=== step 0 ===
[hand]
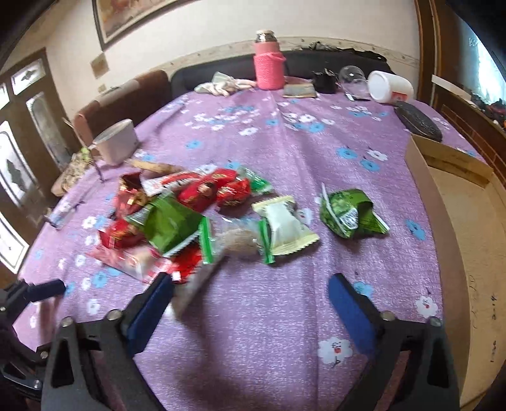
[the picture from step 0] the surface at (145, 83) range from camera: 114.6 cm
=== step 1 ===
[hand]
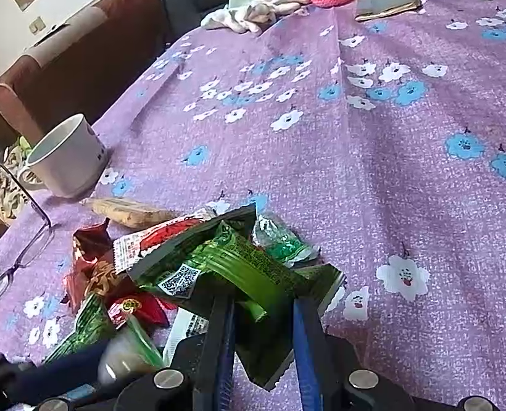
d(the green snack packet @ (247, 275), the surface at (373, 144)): 14.7 cm
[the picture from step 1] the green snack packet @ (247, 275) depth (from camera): 11.8 cm
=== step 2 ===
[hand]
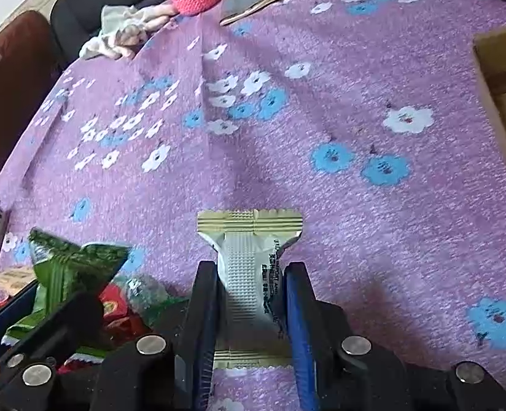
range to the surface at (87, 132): 40.9 cm
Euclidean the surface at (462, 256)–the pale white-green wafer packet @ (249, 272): 9.1 cm
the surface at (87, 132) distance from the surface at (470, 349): 42.5 cm
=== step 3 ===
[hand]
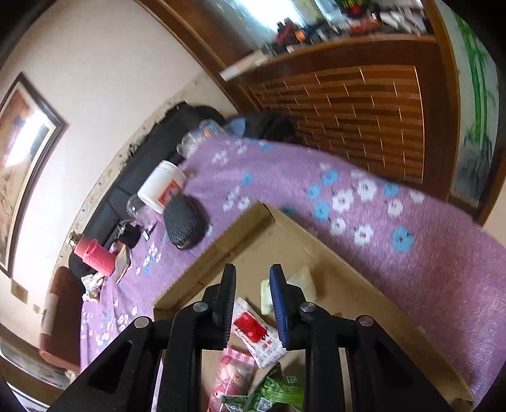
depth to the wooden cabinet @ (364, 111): 57.7 cm
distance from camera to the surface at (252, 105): 123.1 cm
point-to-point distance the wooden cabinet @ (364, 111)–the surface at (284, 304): 79.9 cm
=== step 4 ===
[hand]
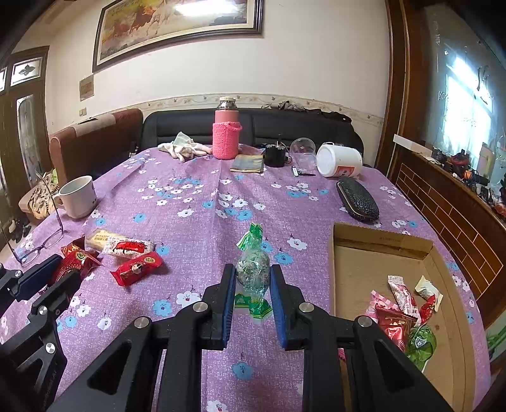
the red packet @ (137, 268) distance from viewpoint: 19.6 cm
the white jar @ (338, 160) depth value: 42.8 cm
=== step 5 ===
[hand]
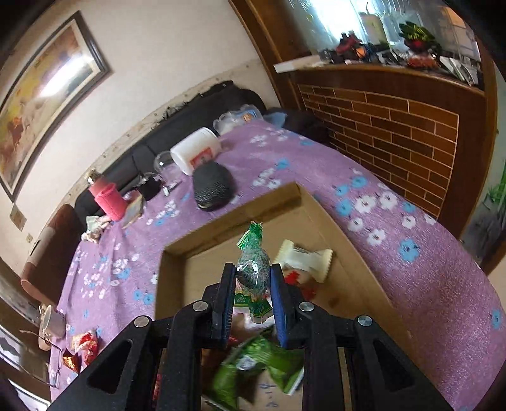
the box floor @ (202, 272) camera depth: 24.2 cm
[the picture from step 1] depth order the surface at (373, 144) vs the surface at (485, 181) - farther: the surface at (373, 144)
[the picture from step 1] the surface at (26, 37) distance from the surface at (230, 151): 273.4 cm
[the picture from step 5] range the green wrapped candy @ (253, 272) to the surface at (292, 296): 3.1 cm
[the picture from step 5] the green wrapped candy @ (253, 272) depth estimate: 11.3 cm
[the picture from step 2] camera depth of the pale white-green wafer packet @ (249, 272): 11.5 cm
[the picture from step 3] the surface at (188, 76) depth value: 129.0 cm
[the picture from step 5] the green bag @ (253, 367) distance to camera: 11.4 cm
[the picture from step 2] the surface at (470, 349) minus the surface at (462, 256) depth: -2.2 cm
